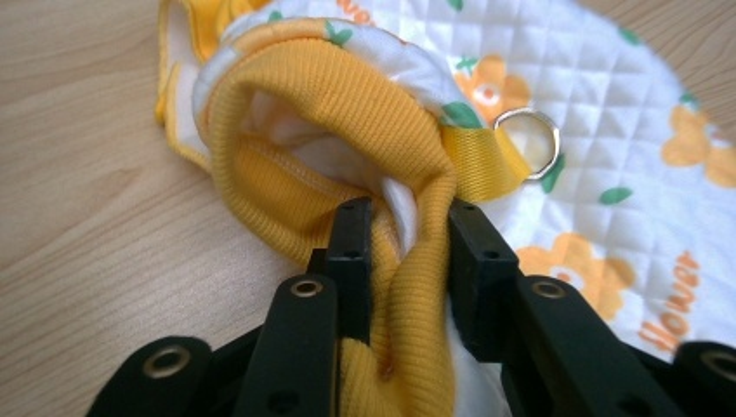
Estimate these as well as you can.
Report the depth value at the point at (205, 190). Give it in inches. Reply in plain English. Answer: From the lens, the point at (205, 190) is about 5.0 inches away.
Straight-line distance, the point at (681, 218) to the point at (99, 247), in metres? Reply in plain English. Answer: The point at (681, 218) and the point at (99, 247) sit about 0.170 metres from each other.
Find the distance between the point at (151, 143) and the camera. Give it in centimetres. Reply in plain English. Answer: Relative to the camera, the point at (151, 143) sits at a depth of 13.4 centimetres.
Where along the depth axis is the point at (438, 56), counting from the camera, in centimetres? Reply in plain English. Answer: The point at (438, 56) has a depth from the camera of 13.7 centimetres.
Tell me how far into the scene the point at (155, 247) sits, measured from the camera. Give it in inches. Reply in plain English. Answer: The point at (155, 247) appears at a camera distance of 4.6 inches.
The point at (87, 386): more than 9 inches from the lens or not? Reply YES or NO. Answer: NO
